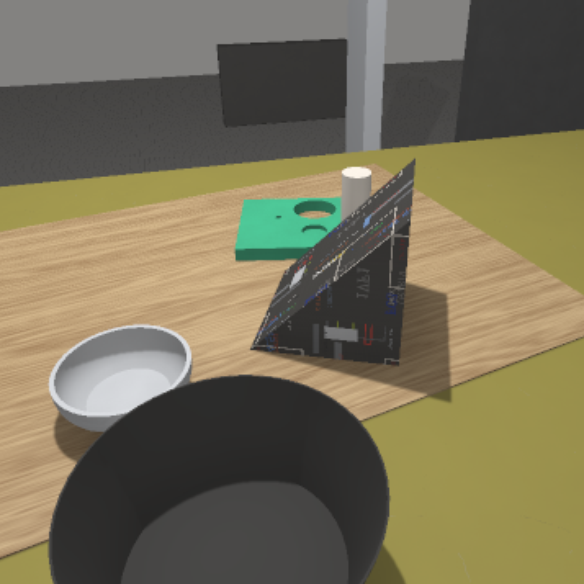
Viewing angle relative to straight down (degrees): 56
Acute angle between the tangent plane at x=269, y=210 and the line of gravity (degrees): 89
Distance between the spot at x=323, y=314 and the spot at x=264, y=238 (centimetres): 19.3
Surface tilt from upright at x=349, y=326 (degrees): 0
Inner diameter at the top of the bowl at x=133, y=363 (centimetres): 8.9
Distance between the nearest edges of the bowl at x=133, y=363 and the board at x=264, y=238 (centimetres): 16.1
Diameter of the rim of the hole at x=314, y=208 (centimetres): 5.1
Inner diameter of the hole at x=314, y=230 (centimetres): 2.8
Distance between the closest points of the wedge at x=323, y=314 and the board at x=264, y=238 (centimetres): 2.4
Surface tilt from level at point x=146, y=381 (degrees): 0
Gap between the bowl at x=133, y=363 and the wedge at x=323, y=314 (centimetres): 5.7
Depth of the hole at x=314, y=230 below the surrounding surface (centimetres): 0.5
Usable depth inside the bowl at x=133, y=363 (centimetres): 2.8
